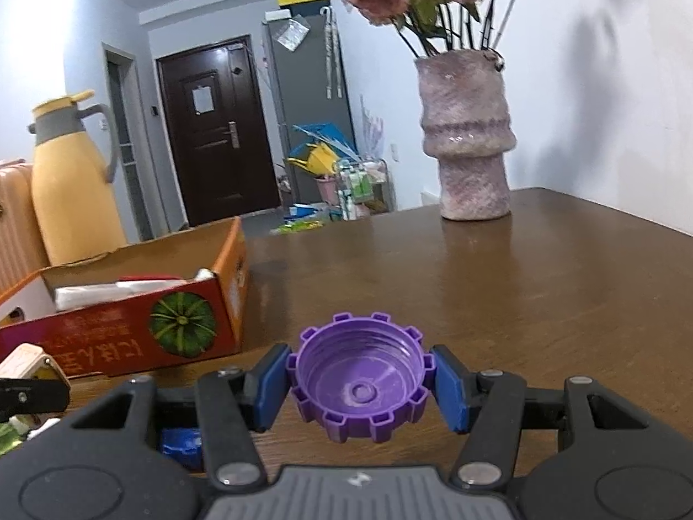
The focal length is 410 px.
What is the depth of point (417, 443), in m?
0.204
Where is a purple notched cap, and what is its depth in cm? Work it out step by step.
Location: (360, 382)
Endpoints: (292, 379), (429, 377)
Size in the image = sqrt((429 - 292)^2 + (379 - 377)^2) = 137 px
Real size: about 4.3 cm
Distance = focal length * real size / size in the image = 410 * 4.3 / 137 = 12.9 cm
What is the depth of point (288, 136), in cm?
293.3
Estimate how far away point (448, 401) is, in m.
0.108
